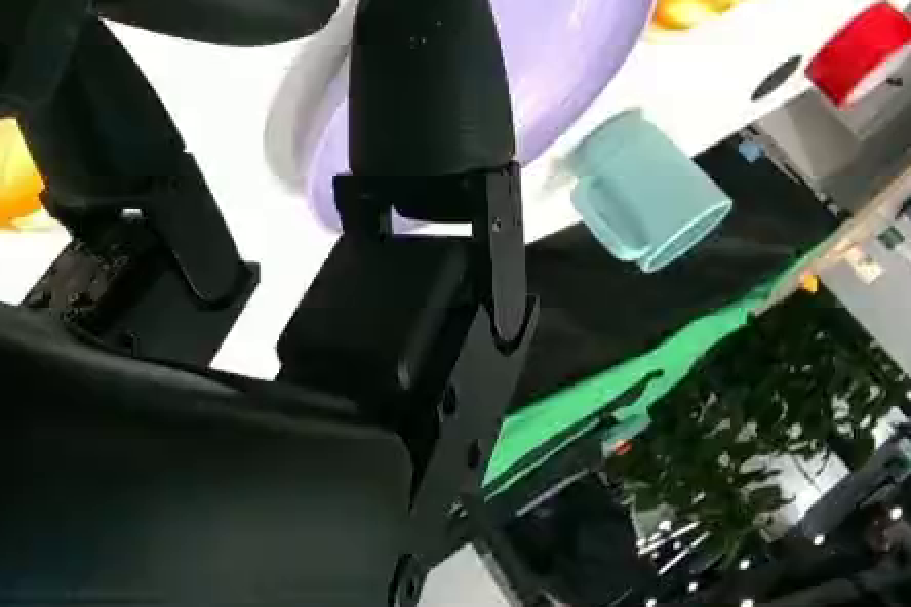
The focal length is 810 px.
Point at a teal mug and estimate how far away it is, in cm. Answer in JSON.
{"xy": [643, 195], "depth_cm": 55.5}
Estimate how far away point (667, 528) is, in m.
4.261
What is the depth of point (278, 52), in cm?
29.9
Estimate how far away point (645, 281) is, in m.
1.091
